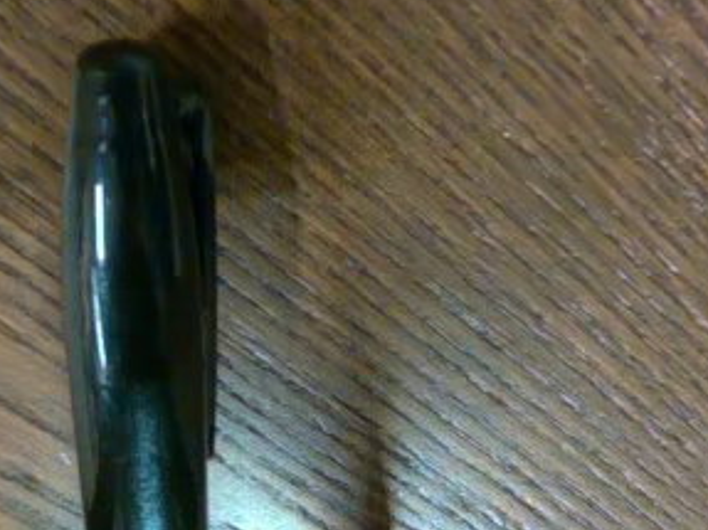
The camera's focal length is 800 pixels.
[INFO] sensor-to-point (35, 203) distance: 7cm
[INFO] distance between point (321, 523) and point (642, 260): 4cm
[INFO] point (272, 50) depth value: 7cm
[INFO] true distance point (255, 356) to point (469, 48): 4cm
